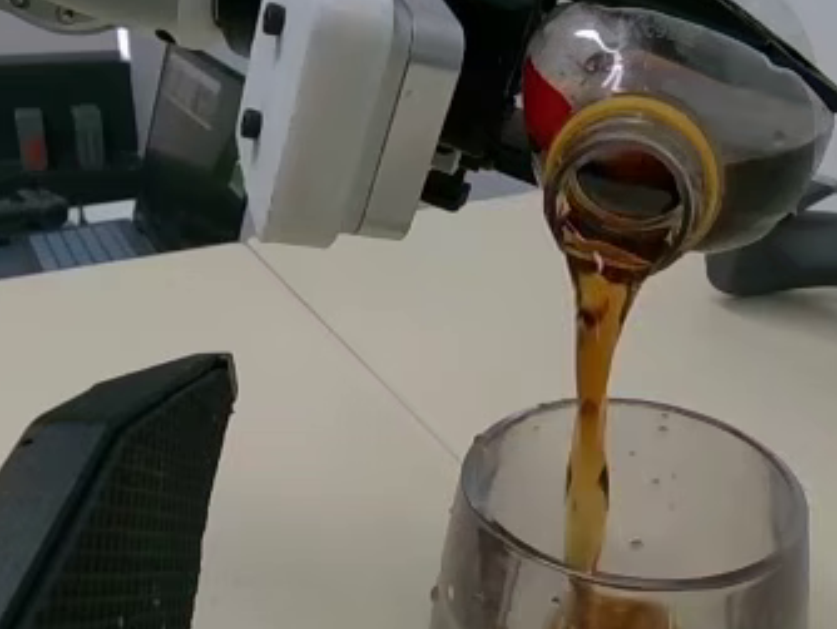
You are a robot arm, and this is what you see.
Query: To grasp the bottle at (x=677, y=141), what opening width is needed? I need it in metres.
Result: 0.059 m
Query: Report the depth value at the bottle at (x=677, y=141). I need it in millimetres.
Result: 167 mm
